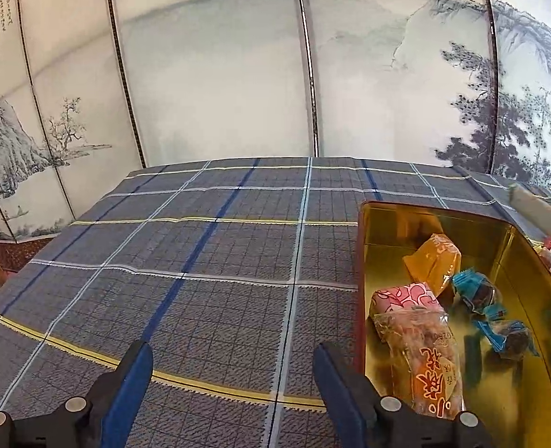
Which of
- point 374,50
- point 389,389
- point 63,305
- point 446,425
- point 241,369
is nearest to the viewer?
point 446,425

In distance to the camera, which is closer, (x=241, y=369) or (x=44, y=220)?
(x=241, y=369)

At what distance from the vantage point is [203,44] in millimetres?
625

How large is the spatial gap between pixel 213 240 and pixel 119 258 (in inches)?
4.34

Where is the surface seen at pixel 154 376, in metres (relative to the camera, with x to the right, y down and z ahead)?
(-0.079, 0.100, 0.162)

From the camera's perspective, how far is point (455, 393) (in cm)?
11.8

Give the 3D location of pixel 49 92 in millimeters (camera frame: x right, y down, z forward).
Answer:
(-773, -523, 746)

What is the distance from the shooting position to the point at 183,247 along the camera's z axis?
30.7 cm

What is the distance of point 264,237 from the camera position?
1.037 ft

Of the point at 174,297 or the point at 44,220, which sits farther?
the point at 44,220

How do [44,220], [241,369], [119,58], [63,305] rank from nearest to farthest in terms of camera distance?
[241,369], [63,305], [119,58], [44,220]

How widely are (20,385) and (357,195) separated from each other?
1.467ft

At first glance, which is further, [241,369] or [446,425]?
[241,369]

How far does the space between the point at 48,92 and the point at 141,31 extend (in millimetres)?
476

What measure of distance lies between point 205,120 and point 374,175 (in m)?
0.463

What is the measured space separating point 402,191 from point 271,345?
1.099ft

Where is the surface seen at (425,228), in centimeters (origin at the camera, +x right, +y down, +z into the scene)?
(15.0, 0.0, 26.7)

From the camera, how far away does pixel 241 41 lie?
61.5 cm

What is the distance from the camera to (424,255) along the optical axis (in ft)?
0.767

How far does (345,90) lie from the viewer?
0.647 metres

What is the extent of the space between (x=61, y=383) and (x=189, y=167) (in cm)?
50.8

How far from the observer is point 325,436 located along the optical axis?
0.416ft

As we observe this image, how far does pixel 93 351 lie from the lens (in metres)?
0.177
